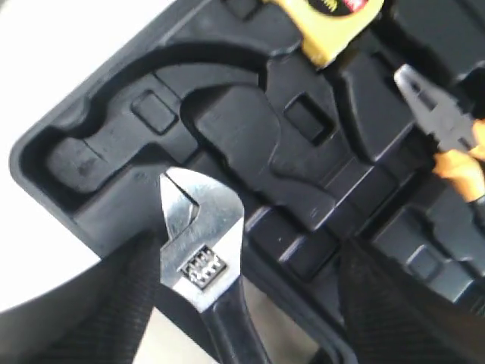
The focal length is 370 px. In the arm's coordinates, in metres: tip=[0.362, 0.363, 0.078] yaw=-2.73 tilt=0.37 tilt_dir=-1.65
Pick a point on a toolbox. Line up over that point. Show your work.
Toolbox: at (216, 92)
Going straight down, the gripper lands at: (216, 225)
Error right in the picture ≈ -0.002 m
Error up in the picture ≈ 0.068 m
Picture right, in the arm's axes = (cos(yaw), sin(yaw)) = (cos(-2.73), sin(-2.73)) = (-0.916, -0.400)
Picture up, in the arm's axes = (-sin(yaw), cos(yaw)) = (0.400, -0.916)
Move = error right × picture right + error up × picture up = -0.002 × (-0.916, -0.400) + 0.068 × (0.400, -0.916) = (0.029, -0.061) m
Goal = tip + move = (0.362, 0.363) + (0.029, -0.061) = (0.391, 0.302) m
Length of the move = √(0.029² + (-0.061)²) = 0.068 m
Lined up to begin with (within 0.02 m)? 0.068 ≥ 0.02, so no
